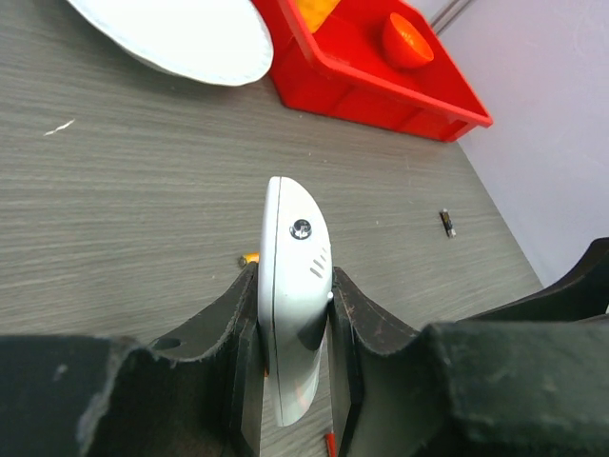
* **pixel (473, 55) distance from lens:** 74 cm.
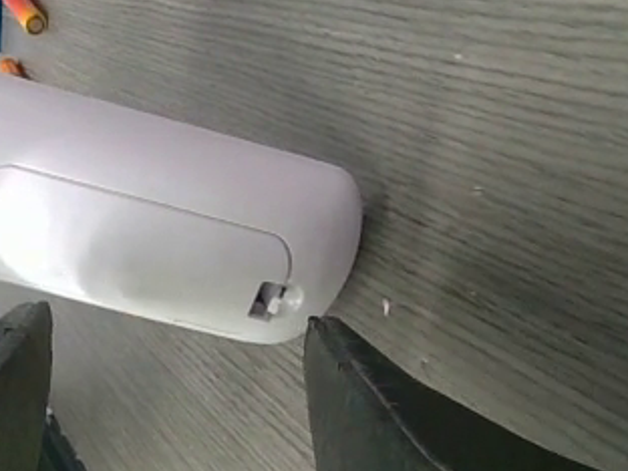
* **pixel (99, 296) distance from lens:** 15 cm.
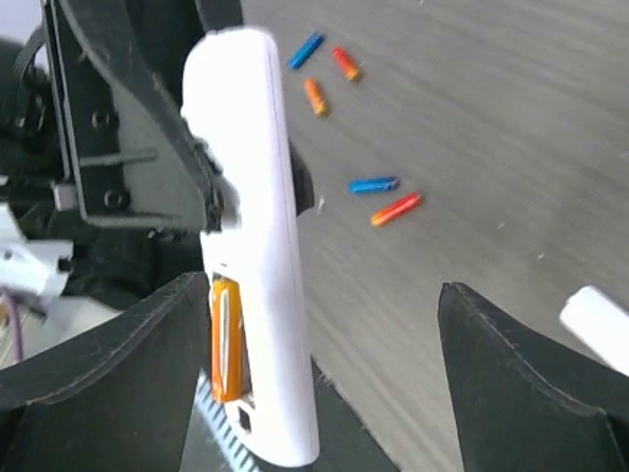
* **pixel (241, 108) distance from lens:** 16 cm.
